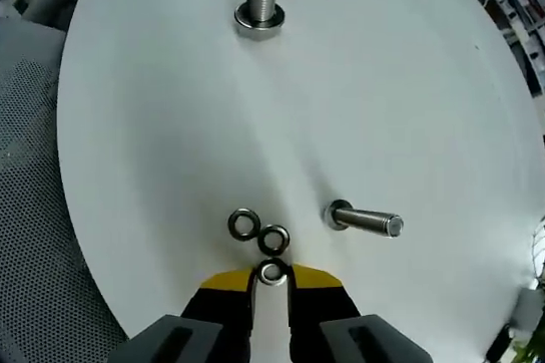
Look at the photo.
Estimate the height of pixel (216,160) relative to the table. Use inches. 0.0
